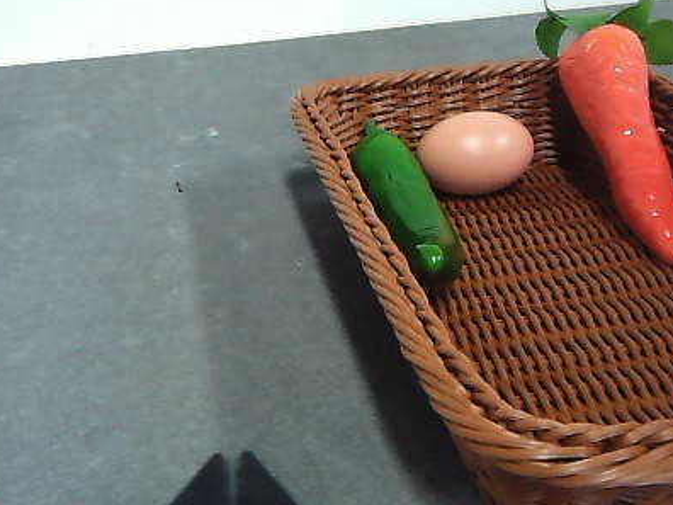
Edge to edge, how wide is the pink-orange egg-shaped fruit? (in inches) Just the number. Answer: 2.3
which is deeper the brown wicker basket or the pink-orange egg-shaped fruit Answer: pink-orange egg-shaped fruit
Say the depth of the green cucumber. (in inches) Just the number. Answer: 14.1
